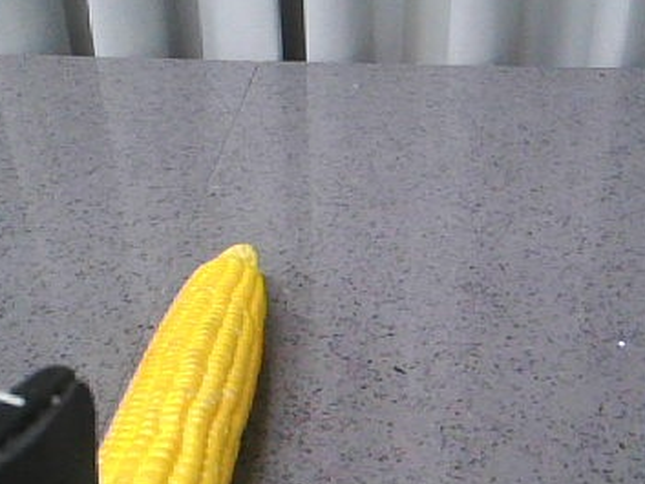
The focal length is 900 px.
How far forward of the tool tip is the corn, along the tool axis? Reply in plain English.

In the pointing direction, the distance still to close between the jaws and the corn is 6.3 in.

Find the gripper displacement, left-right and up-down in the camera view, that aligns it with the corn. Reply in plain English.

Pointing the fingers straight at the corn calls for a shift of 2.7 in to the left and 4.8 in down.

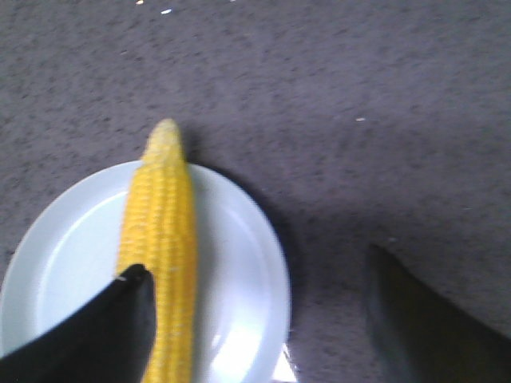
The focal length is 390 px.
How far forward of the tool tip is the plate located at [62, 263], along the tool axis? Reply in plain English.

In the pointing direction, the distance still to close between the jaws and the plate is 5.2 in.

